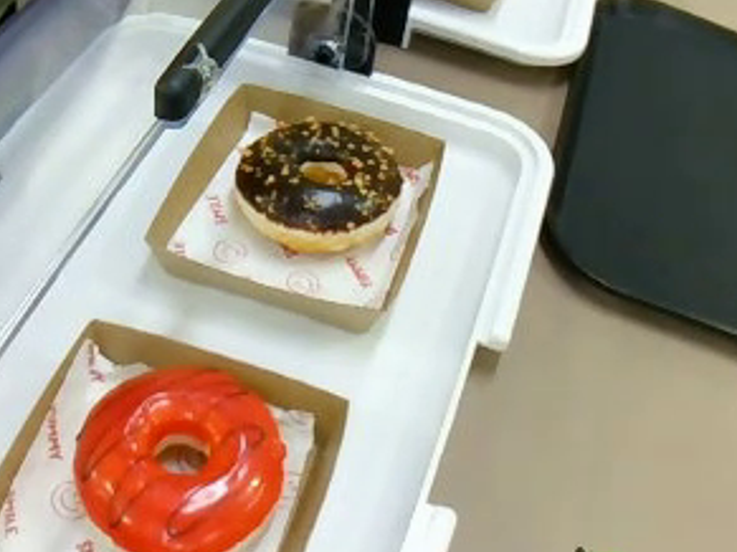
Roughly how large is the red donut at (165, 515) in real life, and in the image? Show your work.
Actual size ≈ 8.9 cm
Edges: (108, 536), (251, 392)
Size in pixels = √((251 − 108)² + (536 − 392)²) = 203 px
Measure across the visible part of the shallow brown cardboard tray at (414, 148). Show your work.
Actual size ≈ 13.7 cm
Edges: (184, 168), (416, 241)
Size in pixels = √((416 − 184)² + (241 − 168)²) = 243 px
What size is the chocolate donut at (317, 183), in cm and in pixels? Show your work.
Actual size ≈ 9.2 cm
Edges: (236, 186), (401, 186)
Size in pixels = 401 − 236 = 165 px
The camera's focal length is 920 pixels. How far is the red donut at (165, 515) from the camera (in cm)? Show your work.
Depth = focal length × actual size ÷ size in pixels = 920 × 8.9 ÷ 203 = 40.3 cm
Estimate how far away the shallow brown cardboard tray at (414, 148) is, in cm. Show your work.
Depth = focal length × actual size ÷ size in pixels = 920 × 13.7 ÷ 243 = 51.9 cm
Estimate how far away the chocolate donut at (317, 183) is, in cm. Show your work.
Depth = focal length × actual size ÷ size in pixels = 920 × 9.2 ÷ 165 = 51.3 cm
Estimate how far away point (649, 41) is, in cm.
67.0
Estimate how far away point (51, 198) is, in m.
0.273
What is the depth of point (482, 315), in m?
0.462
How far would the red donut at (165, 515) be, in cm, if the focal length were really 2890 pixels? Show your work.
Depth = focal length × actual size ÷ size in pixels = 2890 × 8.9 ÷ 203 = 126.7 cm
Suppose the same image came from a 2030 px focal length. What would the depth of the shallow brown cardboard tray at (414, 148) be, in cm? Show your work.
Depth = focal length × actual size ÷ size in pixels = 2030 × 13.7 ÷ 243 = 114.4 cm
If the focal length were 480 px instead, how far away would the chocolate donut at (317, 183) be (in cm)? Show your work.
Depth = focal length × actual size ÷ size in pixels = 480 × 9.2 ÷ 165 = 26.8 cm
